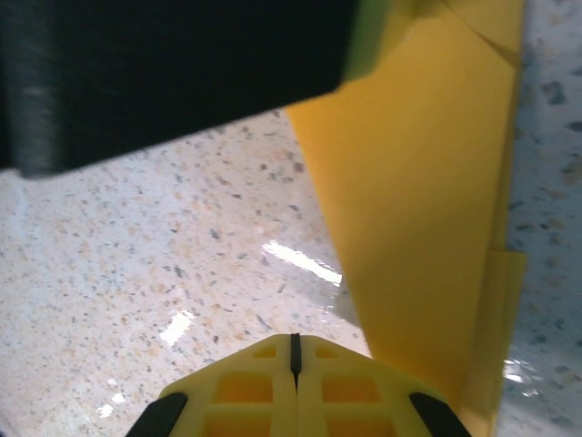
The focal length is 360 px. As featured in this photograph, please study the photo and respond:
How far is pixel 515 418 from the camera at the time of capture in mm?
87

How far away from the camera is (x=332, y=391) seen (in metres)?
0.069

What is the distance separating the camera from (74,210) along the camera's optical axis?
16.3 cm

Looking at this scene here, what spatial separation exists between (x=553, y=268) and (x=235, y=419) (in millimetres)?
71

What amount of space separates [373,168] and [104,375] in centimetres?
18.2

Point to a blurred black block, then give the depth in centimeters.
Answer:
(174, 74), 3.4 centimeters

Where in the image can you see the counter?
(183,274)

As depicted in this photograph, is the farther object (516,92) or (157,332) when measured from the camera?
(157,332)

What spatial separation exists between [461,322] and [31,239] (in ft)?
0.694

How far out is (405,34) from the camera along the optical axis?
7.8cm

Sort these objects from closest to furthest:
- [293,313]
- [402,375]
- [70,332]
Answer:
[402,375] → [293,313] → [70,332]

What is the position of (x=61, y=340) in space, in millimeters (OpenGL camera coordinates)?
(-133, -68, -203)

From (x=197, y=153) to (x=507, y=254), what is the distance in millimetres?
93

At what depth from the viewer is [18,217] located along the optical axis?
0.193 meters

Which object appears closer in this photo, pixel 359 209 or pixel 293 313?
pixel 359 209

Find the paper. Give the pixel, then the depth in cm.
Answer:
[427,201], 8.4 cm

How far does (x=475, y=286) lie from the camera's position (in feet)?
0.271

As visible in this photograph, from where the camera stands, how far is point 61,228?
0.566 ft

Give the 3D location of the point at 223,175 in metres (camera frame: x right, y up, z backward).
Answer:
(-0.022, 0.015, -0.114)

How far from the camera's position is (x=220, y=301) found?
12.9 centimetres
